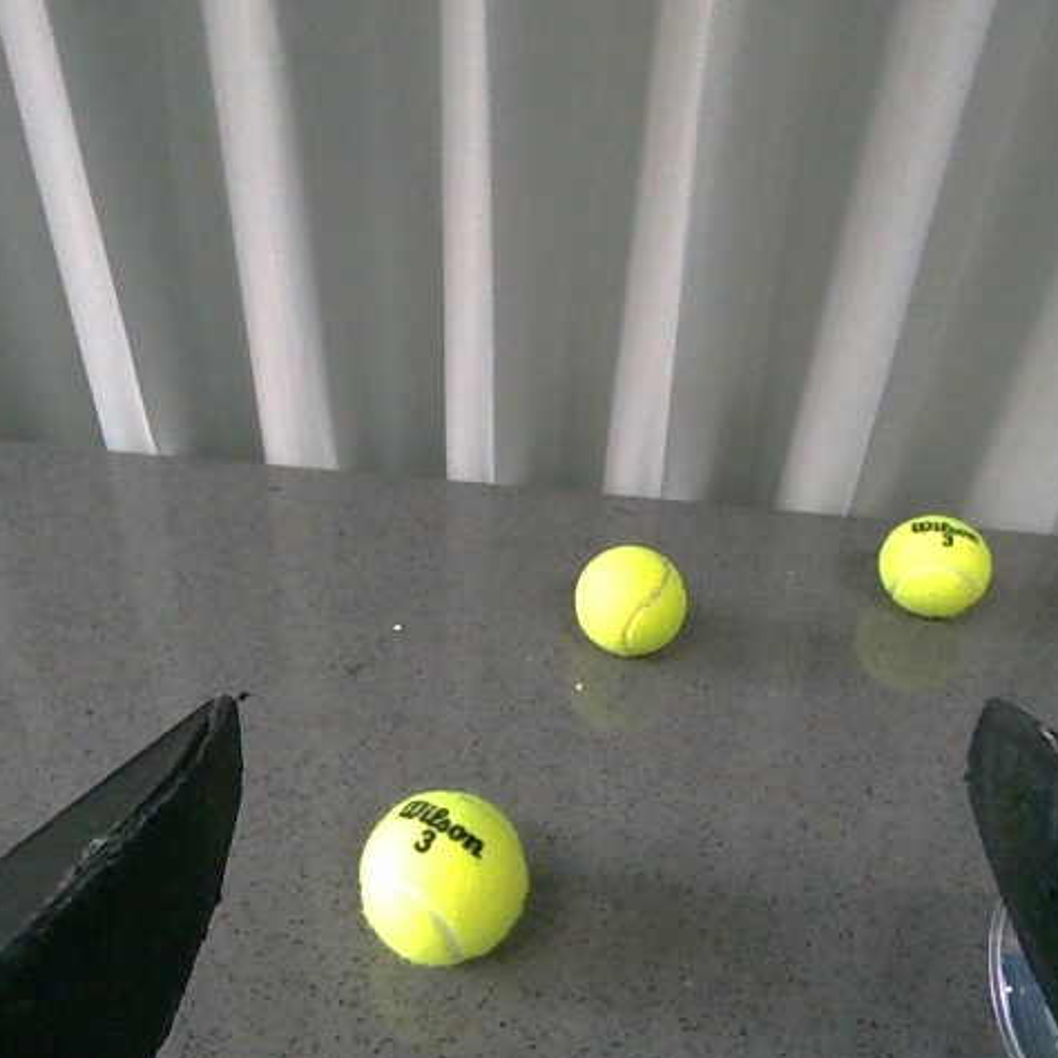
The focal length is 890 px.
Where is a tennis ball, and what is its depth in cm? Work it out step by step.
Position in the image: (440, 869)
Edges: (381, 939), (503, 818)
Span in pixels = √((503 - 381)² + (939 - 818)²) = 172 px
Real span ≈ 6.6 cm
Depth = focal length × real span / span in pixels = 890 × 6.6 / 172 = 34.2 cm
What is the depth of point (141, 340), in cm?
71.2
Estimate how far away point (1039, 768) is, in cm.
8.7
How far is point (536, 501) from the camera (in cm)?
72.1
